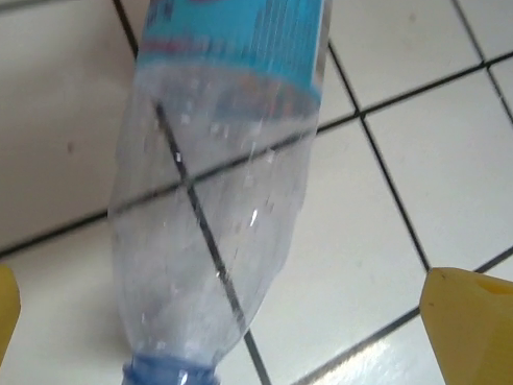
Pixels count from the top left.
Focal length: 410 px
Query: If we moved the blue cap located at [147, 369] instead of the camera, which way sideways would it need to go to be horizontally centred in the photo?
Result: right
Query: The blue label is fixed in place; which horizontal direction should the blue cap located at [147, 369] be shifted to reach it?
Result: right
Query: which direction does the blue cap located at [147, 369] need to be dragged to reach the bottle, right or left?
Result: right
